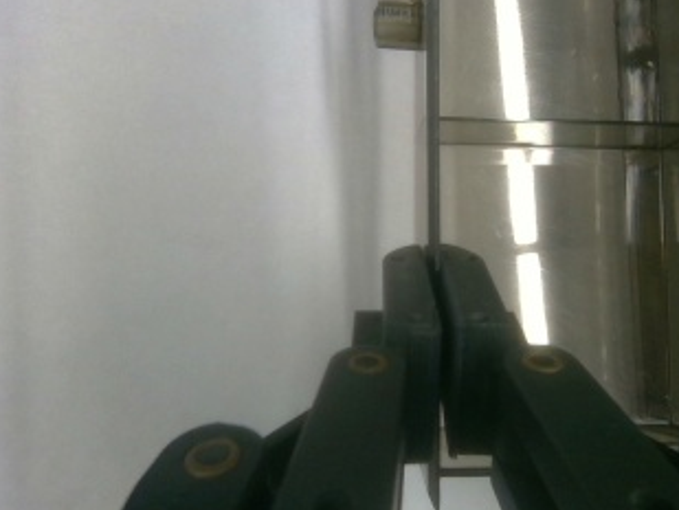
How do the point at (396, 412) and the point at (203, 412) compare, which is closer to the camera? The point at (396, 412)
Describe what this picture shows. A black two-jawed gripper is closed around the edge of a clear, shiny panel or container, with a plain white surface filling the left side.
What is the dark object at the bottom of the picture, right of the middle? It is a black robot gripper with two jaws.
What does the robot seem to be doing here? It seems to be gripping the thin edge of a see-through object, perhaps to move it.
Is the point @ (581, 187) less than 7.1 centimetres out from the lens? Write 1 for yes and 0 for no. 0
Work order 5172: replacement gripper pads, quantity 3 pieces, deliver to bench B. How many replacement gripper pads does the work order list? 3 pieces
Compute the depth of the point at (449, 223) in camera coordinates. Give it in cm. 15.3 centimetres
